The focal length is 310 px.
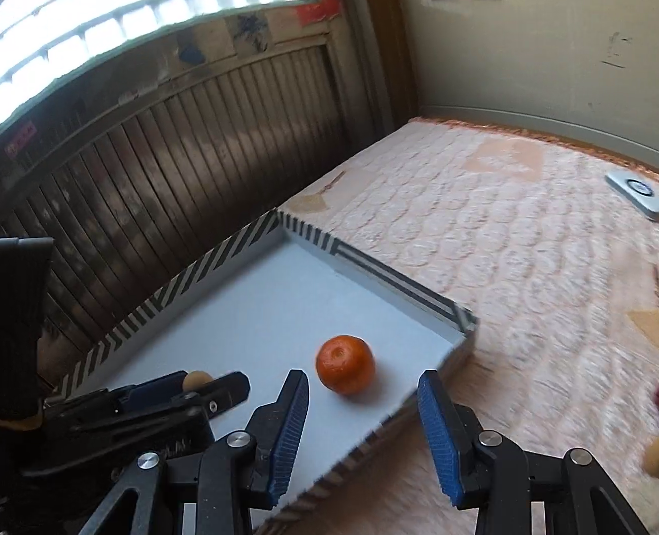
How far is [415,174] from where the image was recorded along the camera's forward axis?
14.71 inches

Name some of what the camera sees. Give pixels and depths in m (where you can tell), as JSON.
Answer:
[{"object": "dark slatted wall", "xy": [153, 184], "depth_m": 0.367}, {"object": "tan fruit", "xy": [197, 379]}, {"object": "grey remote", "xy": [638, 192]}, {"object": "orange", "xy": [346, 364], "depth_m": 0.163}]

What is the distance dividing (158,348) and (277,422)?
0.751ft

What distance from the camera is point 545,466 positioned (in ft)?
0.179

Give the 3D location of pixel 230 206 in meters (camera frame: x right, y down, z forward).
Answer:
(-0.158, -0.099, 0.473)

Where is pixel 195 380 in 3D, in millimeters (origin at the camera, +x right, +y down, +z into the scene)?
(-88, 71, 180)

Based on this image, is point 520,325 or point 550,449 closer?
point 550,449

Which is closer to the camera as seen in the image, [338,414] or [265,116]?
[338,414]

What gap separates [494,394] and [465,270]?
0.107 metres

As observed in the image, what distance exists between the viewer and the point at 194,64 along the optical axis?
339 mm

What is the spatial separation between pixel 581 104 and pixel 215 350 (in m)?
0.754

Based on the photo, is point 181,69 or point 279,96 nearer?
point 181,69

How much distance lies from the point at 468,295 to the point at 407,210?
133 millimetres

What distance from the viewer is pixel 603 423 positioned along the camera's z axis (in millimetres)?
110

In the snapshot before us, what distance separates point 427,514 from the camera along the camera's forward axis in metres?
0.113

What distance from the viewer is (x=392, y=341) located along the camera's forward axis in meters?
0.198

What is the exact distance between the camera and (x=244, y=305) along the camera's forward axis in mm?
265

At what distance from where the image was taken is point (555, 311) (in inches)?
6.96
